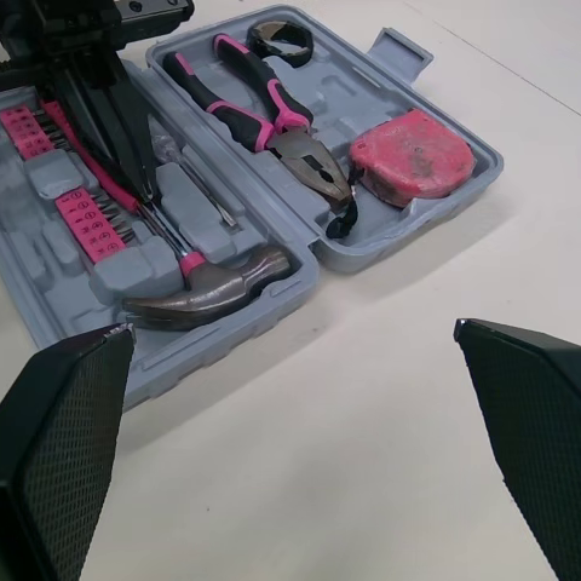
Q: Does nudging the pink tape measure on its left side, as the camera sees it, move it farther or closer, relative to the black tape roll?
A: farther
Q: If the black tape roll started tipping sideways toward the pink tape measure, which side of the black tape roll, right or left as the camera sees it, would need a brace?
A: right
